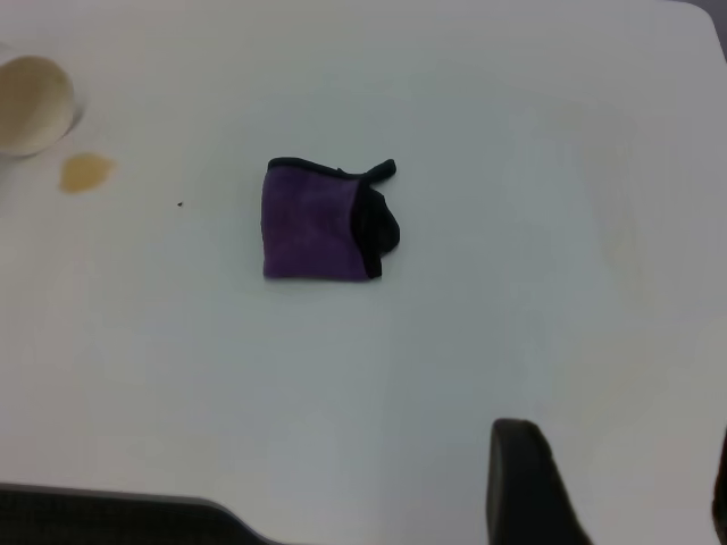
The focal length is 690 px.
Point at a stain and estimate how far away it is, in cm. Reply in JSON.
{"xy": [84, 170], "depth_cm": 60.7}
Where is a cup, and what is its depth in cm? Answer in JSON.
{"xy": [30, 101], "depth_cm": 62.0}
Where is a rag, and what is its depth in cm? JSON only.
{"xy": [319, 220], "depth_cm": 57.0}
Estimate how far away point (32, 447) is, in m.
0.48
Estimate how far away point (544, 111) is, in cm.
66.7
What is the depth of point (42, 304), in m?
0.54
